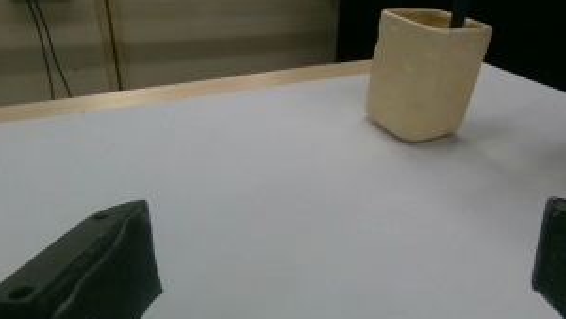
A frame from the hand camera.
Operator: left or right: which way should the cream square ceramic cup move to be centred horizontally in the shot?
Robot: Left.
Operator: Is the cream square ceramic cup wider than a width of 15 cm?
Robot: Nope.
